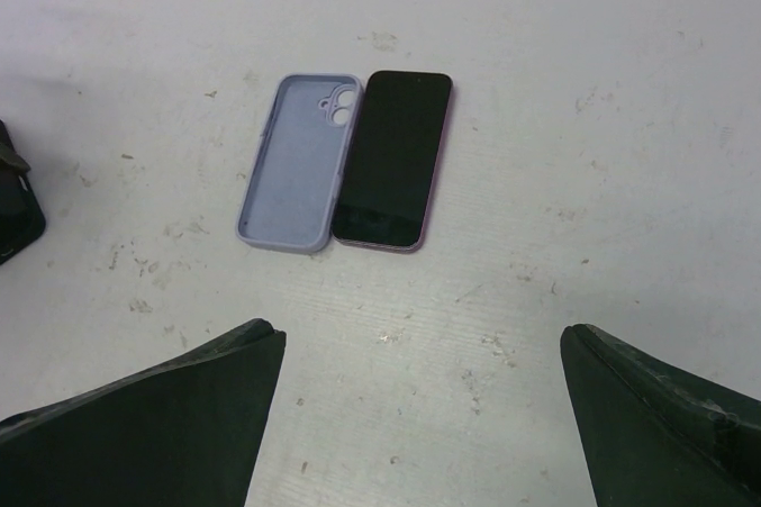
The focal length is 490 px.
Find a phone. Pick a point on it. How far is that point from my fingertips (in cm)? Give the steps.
Where the fingertips would meet: at (419, 329), depth ≈ 14.9 cm
Phone: at (381, 208), depth ≈ 36.5 cm
Ahead = object depth − fingertip depth = 36.5 − 14.9 = 21.6 cm
Right of the fingertips ≈ -3.2 cm
Down from the fingertips ≈ -6.3 cm
Distance = √(ahead² + right² + down²) = √(21.6² + (-3.2)² + (-6.3)²) = 22.7 cm
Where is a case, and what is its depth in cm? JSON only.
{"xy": [305, 141], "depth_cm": 39.7}
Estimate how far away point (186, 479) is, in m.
0.092
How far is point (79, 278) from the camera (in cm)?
40.1
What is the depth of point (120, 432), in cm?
7.2
